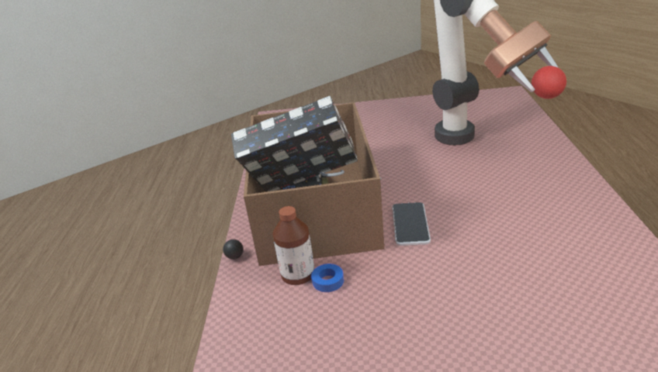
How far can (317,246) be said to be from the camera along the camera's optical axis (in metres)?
1.069

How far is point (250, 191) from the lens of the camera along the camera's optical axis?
41.69 inches

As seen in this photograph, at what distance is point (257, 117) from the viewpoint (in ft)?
4.318

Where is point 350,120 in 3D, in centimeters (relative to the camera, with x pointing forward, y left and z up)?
(134.2, -5.4, 16.6)

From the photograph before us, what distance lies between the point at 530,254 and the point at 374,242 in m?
0.303

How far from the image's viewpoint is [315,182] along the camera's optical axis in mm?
1154

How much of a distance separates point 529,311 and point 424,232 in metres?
0.274

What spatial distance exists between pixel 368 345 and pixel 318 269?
0.199 metres

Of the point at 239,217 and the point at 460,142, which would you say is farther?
the point at 460,142

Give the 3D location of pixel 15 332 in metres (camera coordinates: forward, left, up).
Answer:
(2.118, 1.251, -0.588)

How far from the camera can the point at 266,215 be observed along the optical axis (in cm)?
102.1

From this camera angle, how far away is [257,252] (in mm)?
1064

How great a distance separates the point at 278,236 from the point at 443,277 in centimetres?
31.9

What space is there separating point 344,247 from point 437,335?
0.898 ft

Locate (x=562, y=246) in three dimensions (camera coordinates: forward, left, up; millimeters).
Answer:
(1042, -458, -118)

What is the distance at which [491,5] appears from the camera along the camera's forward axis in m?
1.145

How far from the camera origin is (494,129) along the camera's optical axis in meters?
1.494

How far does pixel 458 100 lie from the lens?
4.490 ft

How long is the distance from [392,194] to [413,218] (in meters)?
0.118

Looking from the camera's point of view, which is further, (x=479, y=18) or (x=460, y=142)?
(x=460, y=142)

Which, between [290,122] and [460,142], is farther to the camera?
[460,142]

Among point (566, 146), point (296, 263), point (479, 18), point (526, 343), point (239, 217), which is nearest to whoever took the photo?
point (526, 343)

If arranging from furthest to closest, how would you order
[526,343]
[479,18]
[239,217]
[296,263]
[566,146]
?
[566,146]
[239,217]
[479,18]
[296,263]
[526,343]
